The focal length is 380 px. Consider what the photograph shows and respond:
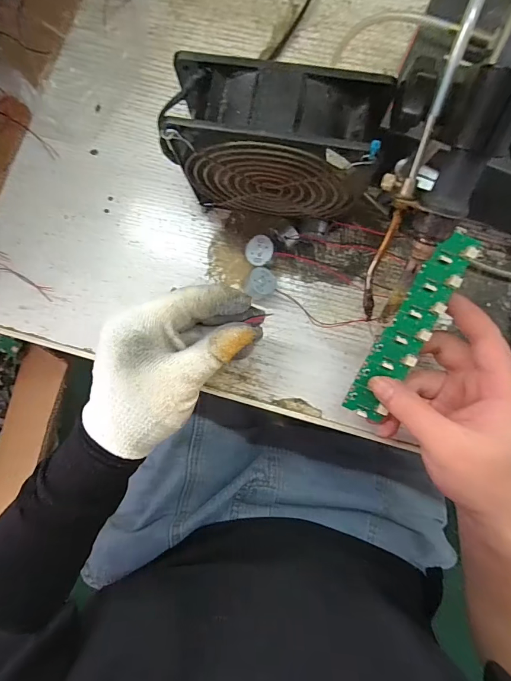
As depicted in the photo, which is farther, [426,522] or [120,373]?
[426,522]

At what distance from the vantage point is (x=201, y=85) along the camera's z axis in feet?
0.680

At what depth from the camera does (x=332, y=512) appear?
1.377 feet

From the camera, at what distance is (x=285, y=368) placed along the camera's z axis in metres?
0.315

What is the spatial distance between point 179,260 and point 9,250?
151 mm

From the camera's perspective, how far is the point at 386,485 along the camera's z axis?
16.47 inches

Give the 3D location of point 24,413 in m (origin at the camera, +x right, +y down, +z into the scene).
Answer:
(-0.312, 0.099, 0.487)

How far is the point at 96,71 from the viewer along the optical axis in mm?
321

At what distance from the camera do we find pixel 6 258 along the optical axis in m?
0.318

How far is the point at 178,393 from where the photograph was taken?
23.4 cm

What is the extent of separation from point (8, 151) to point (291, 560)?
1.511 feet

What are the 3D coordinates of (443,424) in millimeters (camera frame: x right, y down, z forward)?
(117, 52, 241)

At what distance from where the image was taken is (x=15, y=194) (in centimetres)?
32.1

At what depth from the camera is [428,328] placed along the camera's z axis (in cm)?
26.6

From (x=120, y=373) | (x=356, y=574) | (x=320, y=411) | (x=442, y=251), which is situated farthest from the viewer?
(x=356, y=574)

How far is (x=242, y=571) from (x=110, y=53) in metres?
0.474

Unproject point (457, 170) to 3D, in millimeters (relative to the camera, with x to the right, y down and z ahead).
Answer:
(93, -79, 182)

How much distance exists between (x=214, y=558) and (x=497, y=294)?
1.116 feet

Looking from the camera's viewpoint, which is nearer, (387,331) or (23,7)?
(387,331)

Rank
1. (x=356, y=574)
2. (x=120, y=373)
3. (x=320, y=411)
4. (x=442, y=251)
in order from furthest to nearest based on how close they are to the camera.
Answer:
(x=356, y=574) → (x=320, y=411) → (x=442, y=251) → (x=120, y=373)

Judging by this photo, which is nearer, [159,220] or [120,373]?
[120,373]

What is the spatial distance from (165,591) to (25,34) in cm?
48.5

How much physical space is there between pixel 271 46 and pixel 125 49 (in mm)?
124
